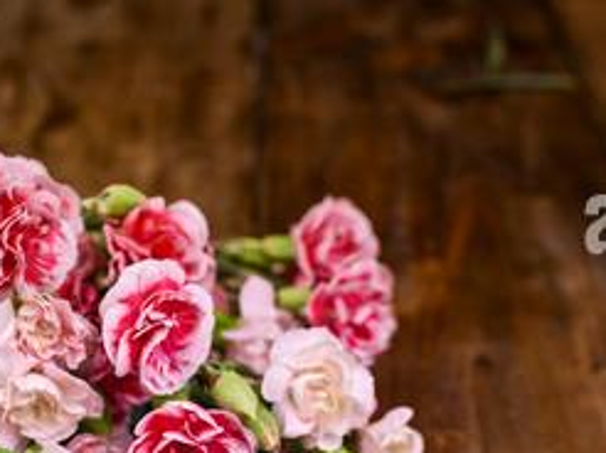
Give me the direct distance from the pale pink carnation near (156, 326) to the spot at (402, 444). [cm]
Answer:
11
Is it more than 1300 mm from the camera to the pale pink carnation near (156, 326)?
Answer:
no
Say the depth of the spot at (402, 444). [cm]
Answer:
103
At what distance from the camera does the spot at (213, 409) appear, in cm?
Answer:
98
